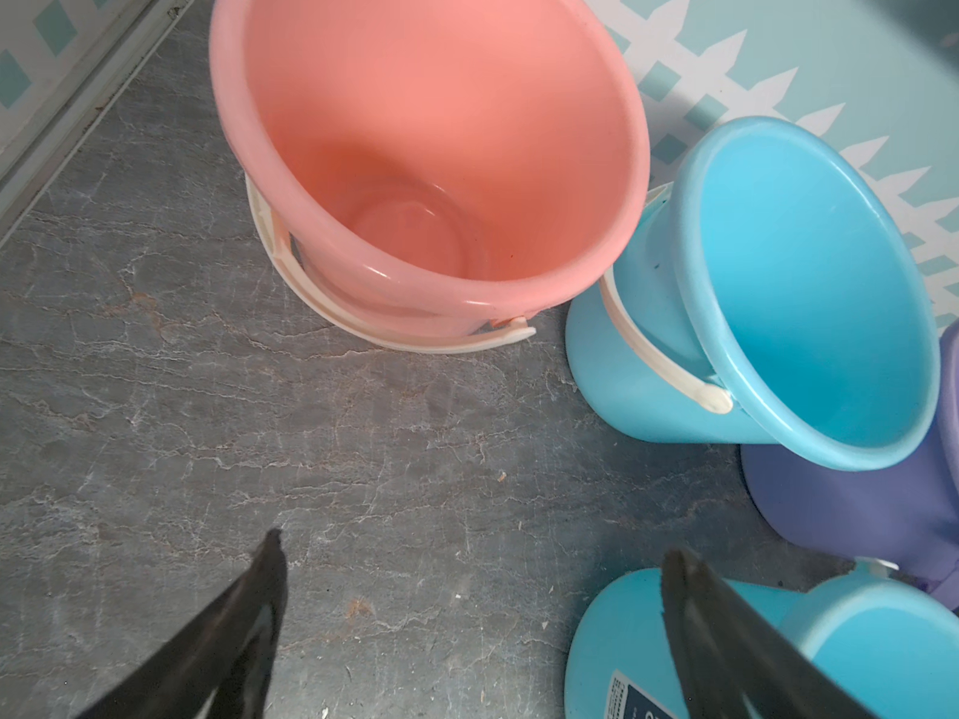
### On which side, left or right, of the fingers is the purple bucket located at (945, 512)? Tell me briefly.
Confirmed: right.

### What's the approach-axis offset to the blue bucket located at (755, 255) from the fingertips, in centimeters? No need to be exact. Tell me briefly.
28 centimeters more.

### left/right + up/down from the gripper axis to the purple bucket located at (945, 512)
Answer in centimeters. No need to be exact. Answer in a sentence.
It's 32 centimeters right and 13 centimeters down.

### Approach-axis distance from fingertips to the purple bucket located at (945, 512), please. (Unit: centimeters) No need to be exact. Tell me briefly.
Around 14 centimeters forward.

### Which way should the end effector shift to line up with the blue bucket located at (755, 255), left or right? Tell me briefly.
Confirmed: right.

